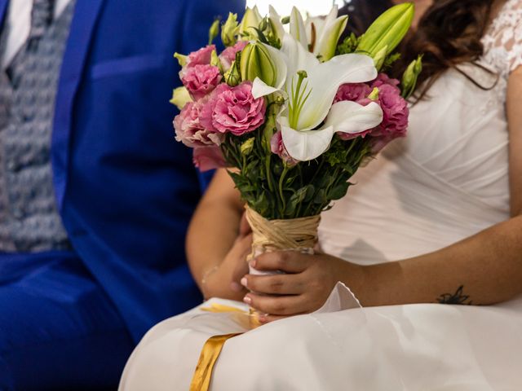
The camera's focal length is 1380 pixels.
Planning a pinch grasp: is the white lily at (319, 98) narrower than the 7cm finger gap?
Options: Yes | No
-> No
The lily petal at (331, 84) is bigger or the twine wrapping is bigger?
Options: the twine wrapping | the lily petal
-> the lily petal
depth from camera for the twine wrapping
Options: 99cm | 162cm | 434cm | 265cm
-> 162cm
